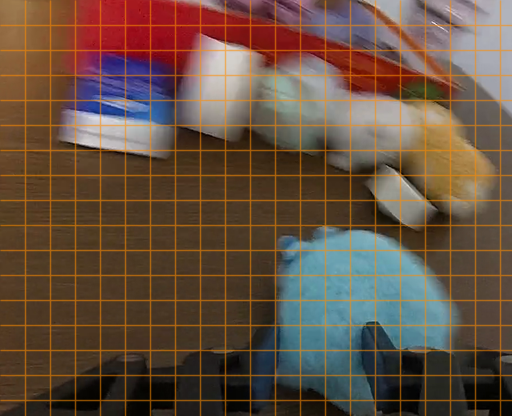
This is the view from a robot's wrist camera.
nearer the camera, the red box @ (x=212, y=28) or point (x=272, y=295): point (x=272, y=295)
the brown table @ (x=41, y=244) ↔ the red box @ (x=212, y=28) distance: 0.174 m
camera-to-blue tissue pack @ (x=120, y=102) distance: 0.224 m
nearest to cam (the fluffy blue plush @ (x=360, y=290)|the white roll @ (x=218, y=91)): the fluffy blue plush
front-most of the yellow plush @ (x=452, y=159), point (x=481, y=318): point (x=481, y=318)
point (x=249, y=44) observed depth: 0.278 m
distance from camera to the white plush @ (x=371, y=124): 0.277 m
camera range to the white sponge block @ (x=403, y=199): 0.261 m
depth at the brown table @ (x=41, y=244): 0.172 m
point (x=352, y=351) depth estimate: 0.138 m
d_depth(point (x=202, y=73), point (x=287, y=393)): 0.071 m
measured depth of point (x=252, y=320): 0.182 m
